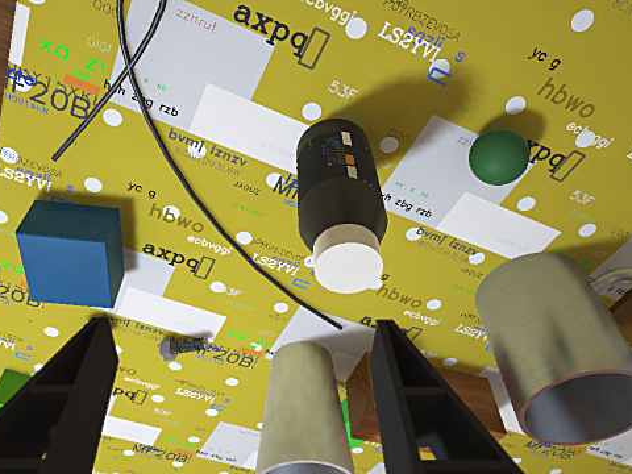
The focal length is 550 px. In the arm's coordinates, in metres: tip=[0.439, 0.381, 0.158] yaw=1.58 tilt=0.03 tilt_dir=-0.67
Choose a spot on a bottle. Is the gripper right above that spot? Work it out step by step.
Bottle: at (340, 206)
Where the gripper would land: (267, 36)
Offset right in the image ≈ 0.035 m
Offset up in the image ≈ -0.048 m
Image right, in the arm's axes = (cos(yaw), sin(yaw)) = (cos(1.58), sin(1.58)) = (-0.009, 1.000)
Image up, in the arm's axes = (-sin(yaw), cos(yaw)) = (-1.000, -0.009)
Move = offset right · image right + offset up · image up = 0.035 · (-0.009, 1.000) + (-0.048) · (-1.000, -0.009) = (0.048, 0.035) m
Goal = tip + move = (0.439, 0.381) + (0.048, 0.035) = (0.487, 0.416) m
Distance to move = √(0.048² + 0.035²) = 0.059 m
Lined up (within 0.02 m)? 0.059 ≥ 0.02, so no
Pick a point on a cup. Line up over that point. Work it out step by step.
Cup: at (303, 415)
Where the gripper would land: (267, 36)
Offset right in the image ≈ 0.027 m
Offset up in the image ≈ -0.226 m
Image right, in the arm's axes = (cos(yaw), sin(yaw)) = (cos(1.58), sin(1.58)) = (-0.009, 1.000)
Image up, in the arm's axes = (-sin(yaw), cos(yaw)) = (-1.000, -0.009)
Move = offset right · image right + offset up · image up = 0.027 · (-0.009, 1.000) + (-0.226) · (-1.000, -0.009) = (0.226, 0.029) m
Goal = tip + move = (0.439, 0.381) + (0.226, 0.029) = (0.665, 0.410) m
Distance to move = √(0.226² + 0.029²) = 0.228 m
Lined up already (within 0.02 m)? 0.228 ≥ 0.02, so no
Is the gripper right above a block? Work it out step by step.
Block: at (71, 253)
Where the gripper would land: (267, 36)
Offset right in the image ≈ -0.115 m
Offset up in the image ≈ -0.118 m
Image right, in the arm's axes = (cos(yaw), sin(yaw)) = (cos(1.58), sin(1.58)) = (-0.009, 1.000)
Image up, in the arm's axes = (-sin(yaw), cos(yaw)) = (-1.000, -0.009)
Move = offset right · image right + offset up · image up = -0.115 · (-0.009, 1.000) + (-0.118) · (-1.000, -0.009) = (0.119, -0.114) m
Goal = tip + move = (0.439, 0.381) + (0.119, -0.114) = (0.558, 0.267) m
Distance to move = √(0.119² + (-0.114)²) = 0.165 m
Lined up (within 0.02 m)? 0.165 ≥ 0.02, so no
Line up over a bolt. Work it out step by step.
Bolt: at (183, 345)
Where the gripper would land: (267, 36)
Offset right in the image ≈ -0.062 m
Offset up in the image ≈ -0.229 m
Image right, in the arm's axes = (cos(yaw), sin(yaw)) = (cos(1.58), sin(1.58)) = (-0.009, 1.000)
Image up, in the arm's axes = (-sin(yaw), cos(yaw)) = (-1.000, -0.009)
Move = offset right · image right + offset up · image up = -0.062 · (-0.009, 1.000) + (-0.229) · (-1.000, -0.009) = (0.230, -0.060) m
Goal = tip + move = (0.439, 0.381) + (0.230, -0.060) = (0.669, 0.321) m
Distance to move = √(0.230² + (-0.060)²) = 0.238 m
Lined up already (within 0.02 m)? 0.238 ≥ 0.02, so no
